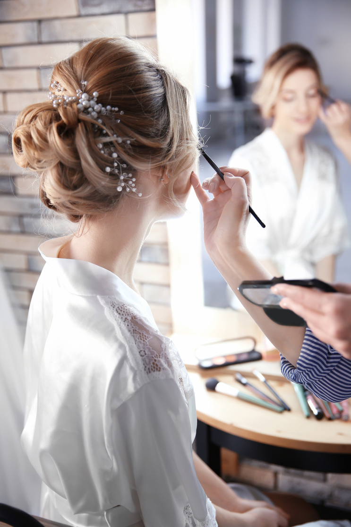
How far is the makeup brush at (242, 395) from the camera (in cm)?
117.7
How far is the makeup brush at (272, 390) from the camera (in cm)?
120.8
